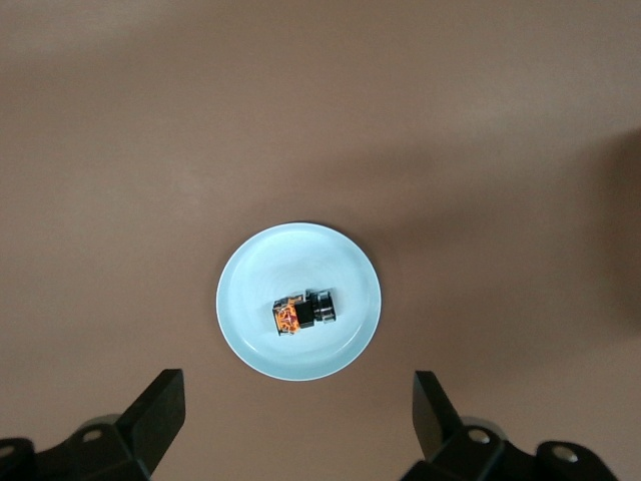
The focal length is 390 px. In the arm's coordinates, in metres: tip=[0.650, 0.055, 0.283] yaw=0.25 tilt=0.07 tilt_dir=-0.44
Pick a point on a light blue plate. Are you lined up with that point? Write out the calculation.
Light blue plate: pixel (287, 260)
Where the gripper would land: (301, 267)
Offset right in the picture ≈ -0.014 m
Offset up in the picture ≈ 0.009 m
Picture right, in the arm's axes = (cos(yaw), sin(yaw)) = (cos(0.25), sin(0.25)) = (0.969, 0.247)
Picture up, in the arm's axes = (-sin(yaw), cos(yaw)) = (-0.247, 0.969)
Move = offset right × picture right + offset up × picture up = -0.014 × (0.969, 0.247) + 0.009 × (-0.247, 0.969) = (-0.016, 0.005) m
Goal = tip + move = (0.650, 0.055) + (-0.016, 0.005) = (0.634, 0.060) m
Length of the move = √((-0.016)² + 0.005²) = 0.017 m
Lined up (within 0.02 m)? 0.017 < 0.02, so yes
